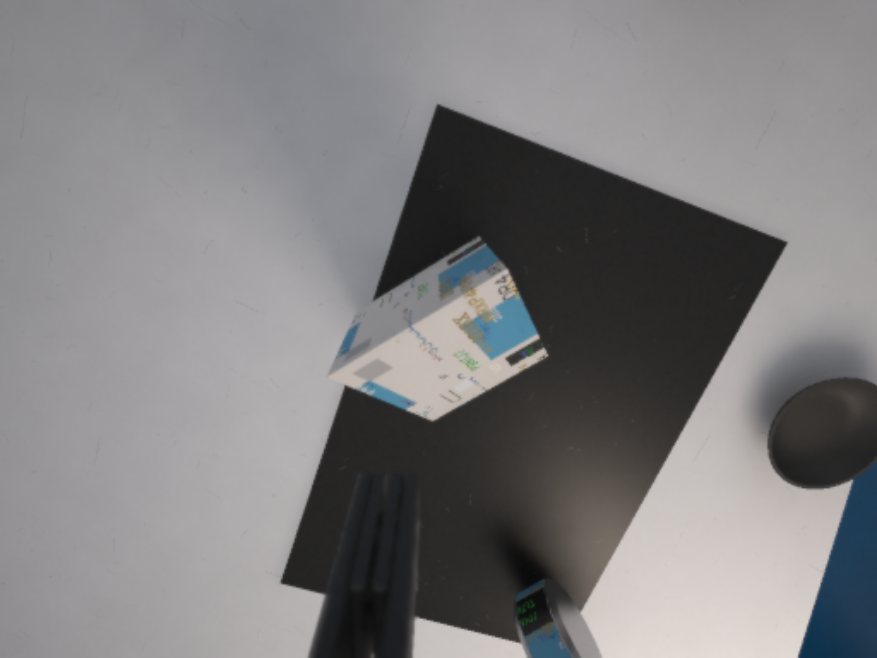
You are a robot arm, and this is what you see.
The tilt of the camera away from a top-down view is 18°.
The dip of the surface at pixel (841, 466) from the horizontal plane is 49°.
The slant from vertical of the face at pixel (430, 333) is 41°.
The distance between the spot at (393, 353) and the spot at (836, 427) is 36.0 centimetres.
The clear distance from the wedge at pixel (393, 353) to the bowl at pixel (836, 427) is 17.0 centimetres.
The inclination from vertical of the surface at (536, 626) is 19°.
